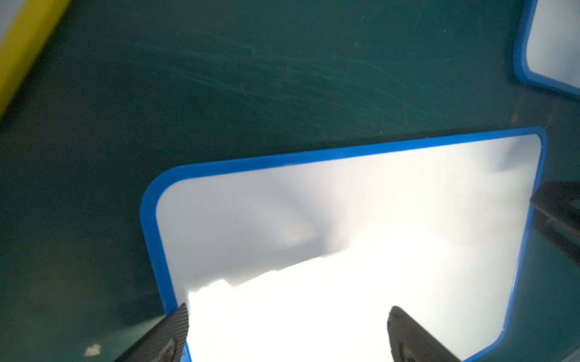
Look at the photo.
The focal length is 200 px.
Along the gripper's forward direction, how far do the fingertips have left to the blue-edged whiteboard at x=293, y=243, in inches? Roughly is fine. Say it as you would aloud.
One inch
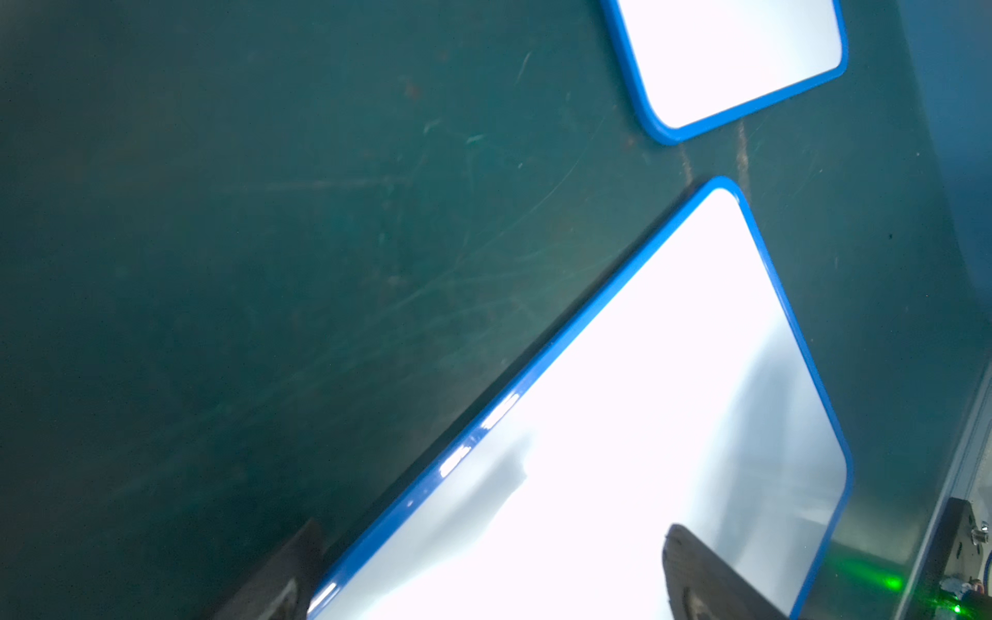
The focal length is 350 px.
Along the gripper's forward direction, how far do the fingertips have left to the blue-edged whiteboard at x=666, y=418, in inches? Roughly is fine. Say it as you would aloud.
Two inches
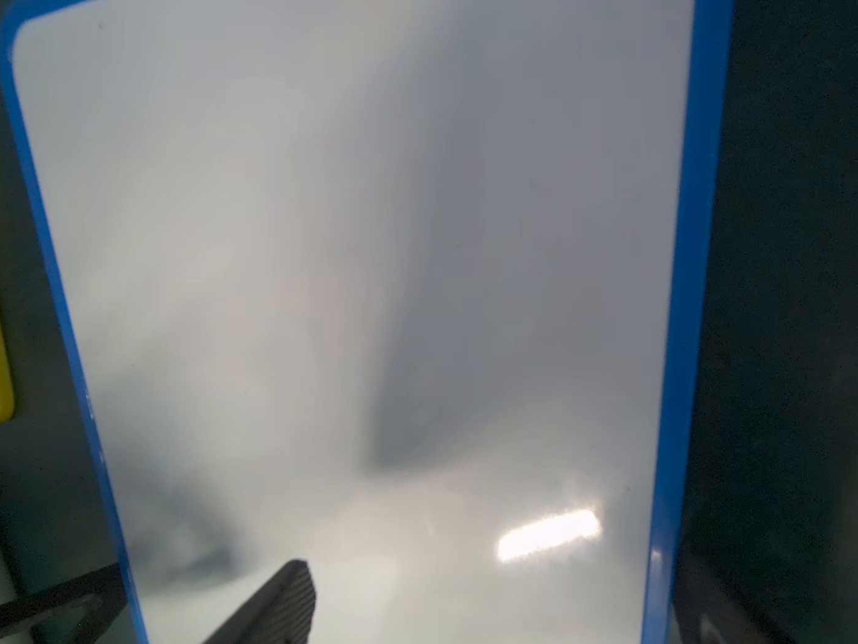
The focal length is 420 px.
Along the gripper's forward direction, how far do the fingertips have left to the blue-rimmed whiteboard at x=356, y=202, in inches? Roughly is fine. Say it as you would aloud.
Two inches
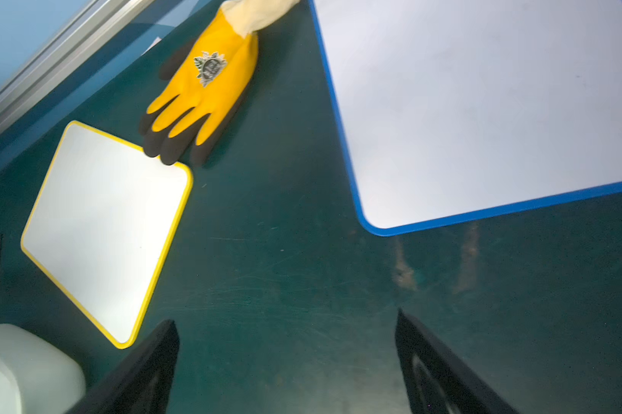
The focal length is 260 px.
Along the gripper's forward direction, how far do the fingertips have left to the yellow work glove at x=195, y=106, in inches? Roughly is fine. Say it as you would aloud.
Ten inches
